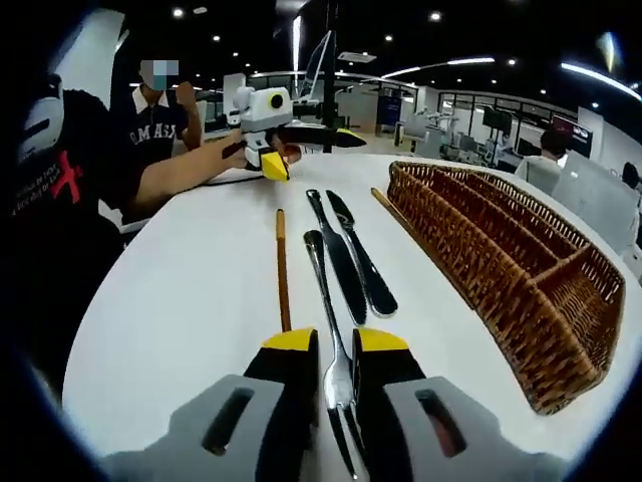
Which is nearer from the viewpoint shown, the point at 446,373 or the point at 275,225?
the point at 446,373

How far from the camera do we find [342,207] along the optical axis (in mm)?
271

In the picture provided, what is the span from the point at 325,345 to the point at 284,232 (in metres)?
0.13

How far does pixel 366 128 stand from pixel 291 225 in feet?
18.19

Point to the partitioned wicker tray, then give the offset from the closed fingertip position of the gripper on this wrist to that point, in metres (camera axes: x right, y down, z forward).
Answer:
(501, 251), offset (0.105, -0.043, -0.017)

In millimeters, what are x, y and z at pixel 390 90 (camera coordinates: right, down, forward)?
(1553, -3793, 4503)

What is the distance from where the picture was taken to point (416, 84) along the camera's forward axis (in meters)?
4.37

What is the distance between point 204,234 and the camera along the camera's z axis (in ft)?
0.70

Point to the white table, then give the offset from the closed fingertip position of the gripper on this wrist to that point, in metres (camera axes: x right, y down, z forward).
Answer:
(180, 301), offset (-0.134, -0.001, 0.003)

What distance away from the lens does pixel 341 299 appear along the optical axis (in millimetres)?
153

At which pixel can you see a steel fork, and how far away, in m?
[319,276], 0.172 m

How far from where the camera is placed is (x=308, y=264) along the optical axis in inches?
7.29

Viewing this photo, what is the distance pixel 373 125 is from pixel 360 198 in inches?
216.16

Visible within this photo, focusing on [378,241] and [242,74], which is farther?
[242,74]

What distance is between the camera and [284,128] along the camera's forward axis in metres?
0.30

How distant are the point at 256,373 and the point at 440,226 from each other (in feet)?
0.61

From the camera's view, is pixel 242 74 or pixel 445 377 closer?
pixel 445 377

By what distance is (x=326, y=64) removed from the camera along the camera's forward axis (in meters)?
0.58

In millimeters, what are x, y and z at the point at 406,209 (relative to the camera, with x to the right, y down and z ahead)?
(93, -31, 250)

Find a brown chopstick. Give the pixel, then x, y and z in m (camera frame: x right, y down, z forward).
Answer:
(282, 272), at (-0.042, 0.033, 0.173)

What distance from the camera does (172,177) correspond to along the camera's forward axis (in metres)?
0.31
